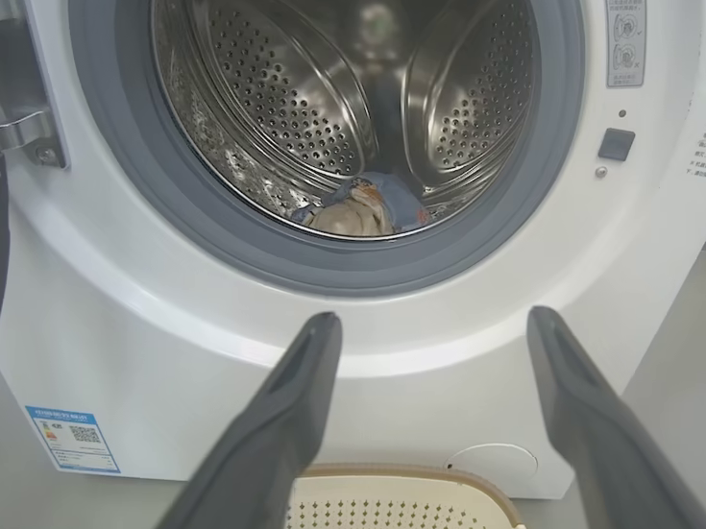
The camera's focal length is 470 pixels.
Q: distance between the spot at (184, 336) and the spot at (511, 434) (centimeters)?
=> Just about 31.8 cm.
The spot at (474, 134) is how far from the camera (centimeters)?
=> Close to 62.7 cm.
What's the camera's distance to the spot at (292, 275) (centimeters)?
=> About 40.4 cm from the camera.
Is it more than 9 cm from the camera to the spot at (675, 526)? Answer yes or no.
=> no
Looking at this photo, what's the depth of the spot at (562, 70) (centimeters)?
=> Roughly 27.8 cm.
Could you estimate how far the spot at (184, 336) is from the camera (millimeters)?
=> Depth: 423 mm.
